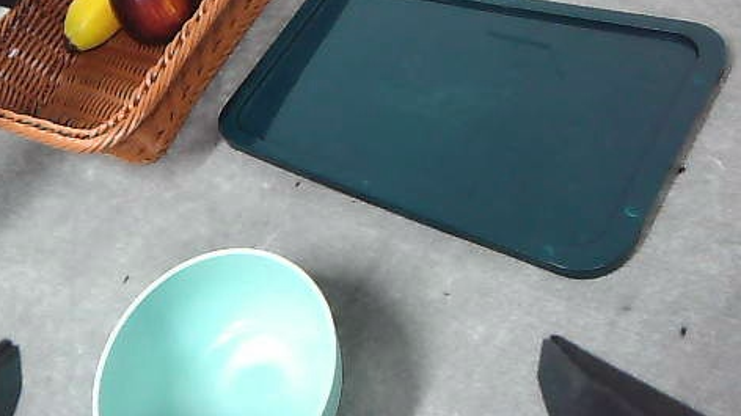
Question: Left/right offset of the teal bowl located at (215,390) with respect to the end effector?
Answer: left: 3.4 centimeters

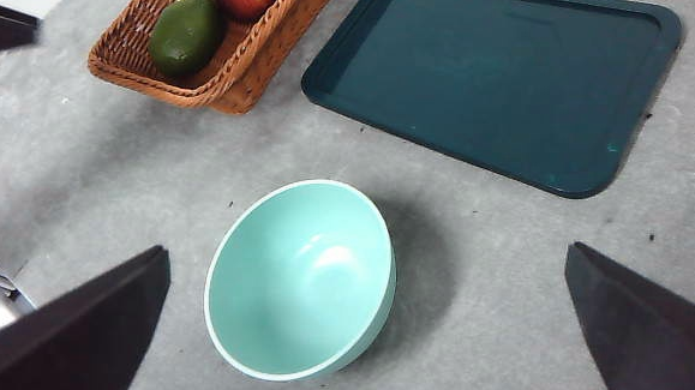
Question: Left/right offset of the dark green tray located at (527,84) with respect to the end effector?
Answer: right: 11.6 centimeters

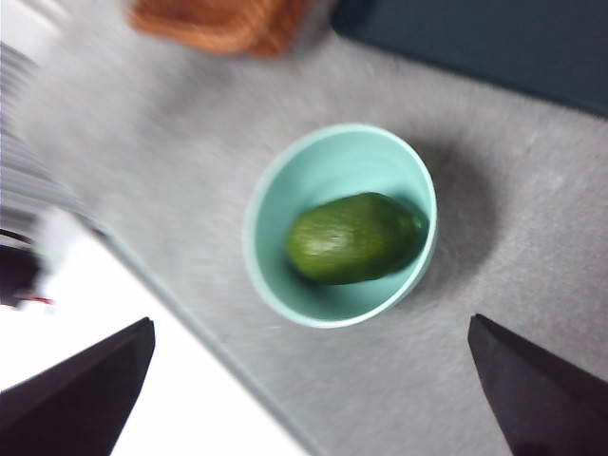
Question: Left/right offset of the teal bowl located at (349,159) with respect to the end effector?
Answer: right: 2.4 centimeters

